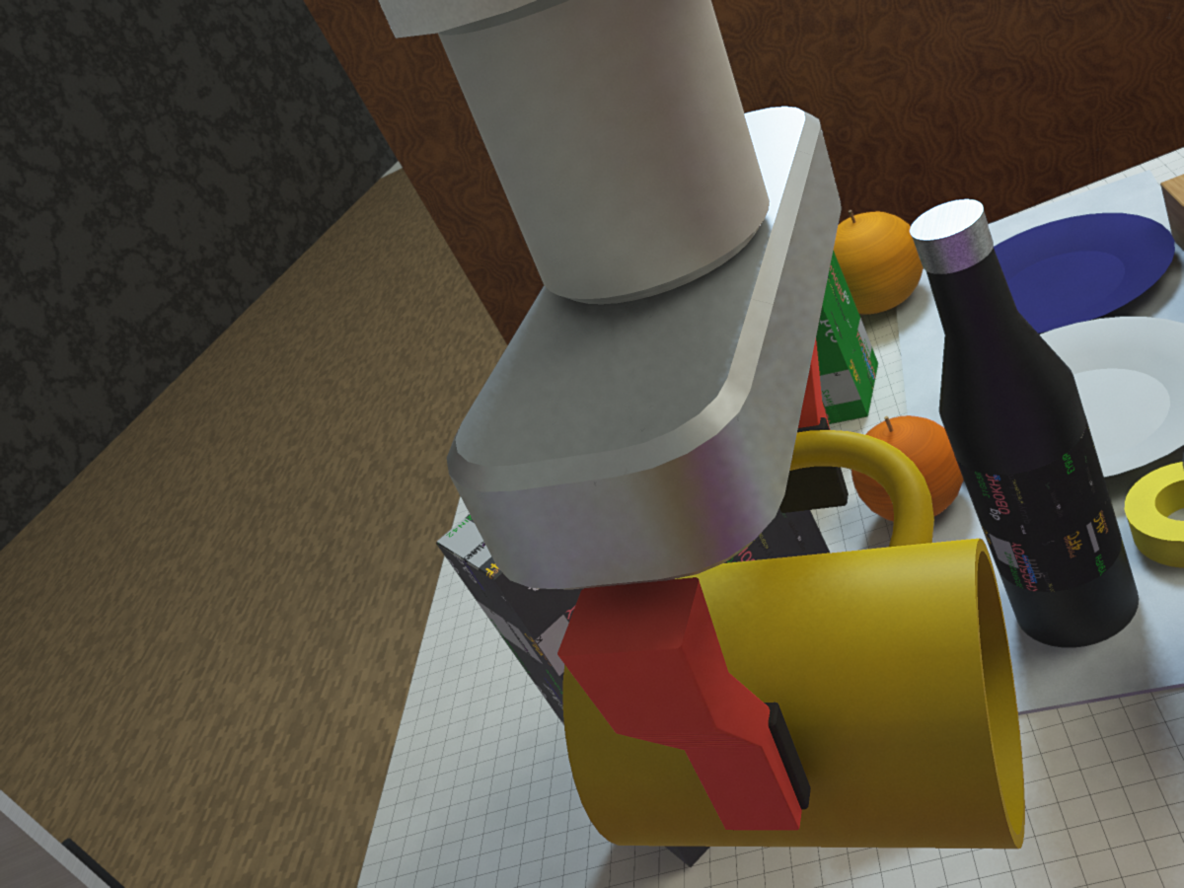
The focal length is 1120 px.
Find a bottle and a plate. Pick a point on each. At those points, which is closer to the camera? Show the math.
Bottle: pixel (1022, 444), depth ≈ 49.1 cm
Plate: pixel (1082, 265), depth ≈ 80.9 cm
Compare the depths: 49.1 < 80.9
Closer: bottle
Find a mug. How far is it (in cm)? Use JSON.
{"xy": [844, 690], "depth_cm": 24.2}
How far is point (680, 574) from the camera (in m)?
0.181
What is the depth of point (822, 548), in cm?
56.4
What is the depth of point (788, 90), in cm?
108.8
